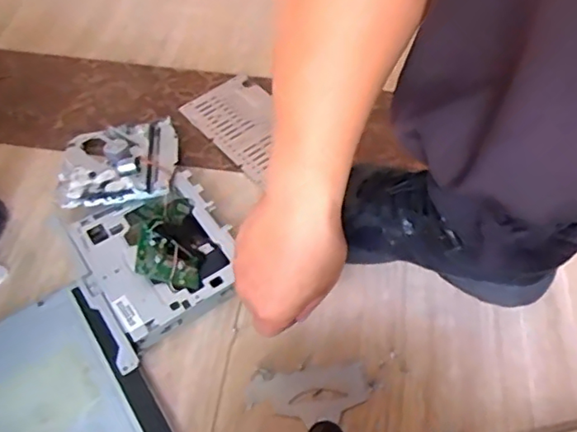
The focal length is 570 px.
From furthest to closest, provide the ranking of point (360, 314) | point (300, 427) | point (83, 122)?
point (83, 122), point (360, 314), point (300, 427)

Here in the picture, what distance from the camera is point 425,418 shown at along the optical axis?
17.88 inches

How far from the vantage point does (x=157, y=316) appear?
469mm

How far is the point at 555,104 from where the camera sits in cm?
25.7

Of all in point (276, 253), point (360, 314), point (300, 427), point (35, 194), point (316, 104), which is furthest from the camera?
point (35, 194)

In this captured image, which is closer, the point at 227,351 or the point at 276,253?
the point at 276,253

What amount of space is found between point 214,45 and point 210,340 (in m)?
0.399

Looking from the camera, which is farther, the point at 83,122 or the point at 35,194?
the point at 83,122

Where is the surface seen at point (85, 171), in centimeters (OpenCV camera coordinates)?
(-20.2, -4.5, 56.1)

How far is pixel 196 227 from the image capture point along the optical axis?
1.824 feet

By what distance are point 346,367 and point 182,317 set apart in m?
0.144

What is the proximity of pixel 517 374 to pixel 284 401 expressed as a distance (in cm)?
19.8

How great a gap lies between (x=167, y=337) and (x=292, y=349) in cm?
10.8

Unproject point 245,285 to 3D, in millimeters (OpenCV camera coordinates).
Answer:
(-31, 51, 410)

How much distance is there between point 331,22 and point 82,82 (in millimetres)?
457

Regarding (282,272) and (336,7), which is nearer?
(336,7)

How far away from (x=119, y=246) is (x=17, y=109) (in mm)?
263

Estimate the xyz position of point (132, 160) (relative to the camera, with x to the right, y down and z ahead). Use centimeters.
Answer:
(-15.5, -5.5, 56.0)

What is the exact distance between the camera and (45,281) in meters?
0.526

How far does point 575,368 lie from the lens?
0.482 m

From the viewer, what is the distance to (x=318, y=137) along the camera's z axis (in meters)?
0.346

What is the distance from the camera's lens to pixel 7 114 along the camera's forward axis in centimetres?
64.4

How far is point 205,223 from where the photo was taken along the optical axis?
0.529 m
